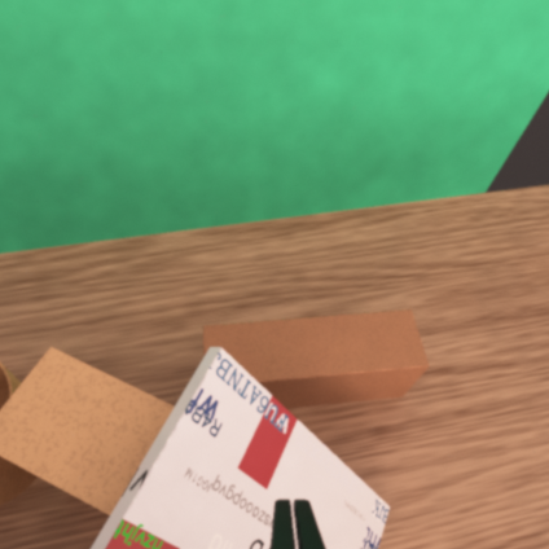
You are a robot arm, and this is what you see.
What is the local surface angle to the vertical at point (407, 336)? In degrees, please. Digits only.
90
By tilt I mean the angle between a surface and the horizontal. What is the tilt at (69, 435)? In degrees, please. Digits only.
0
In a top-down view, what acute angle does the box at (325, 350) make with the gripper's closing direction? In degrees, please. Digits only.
7
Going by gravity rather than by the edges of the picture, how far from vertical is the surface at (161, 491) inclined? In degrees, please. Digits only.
41
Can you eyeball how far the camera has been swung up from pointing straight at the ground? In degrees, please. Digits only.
34
